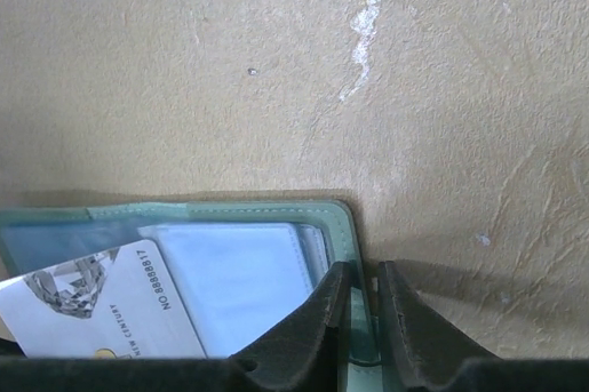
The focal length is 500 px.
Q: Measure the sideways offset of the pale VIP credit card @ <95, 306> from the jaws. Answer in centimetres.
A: 9.0 centimetres to the left
